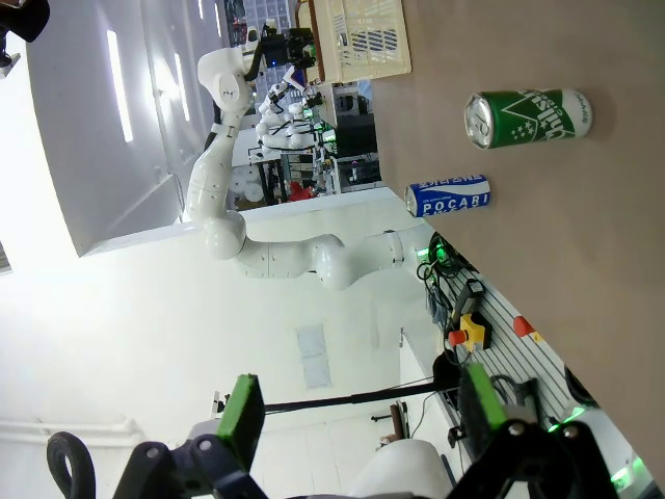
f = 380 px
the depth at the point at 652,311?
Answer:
0.26 metres
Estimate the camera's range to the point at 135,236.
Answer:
2.11 metres
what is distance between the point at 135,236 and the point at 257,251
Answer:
1.47 metres
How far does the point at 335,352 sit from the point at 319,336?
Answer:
0.19 metres
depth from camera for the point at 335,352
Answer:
2.49 metres
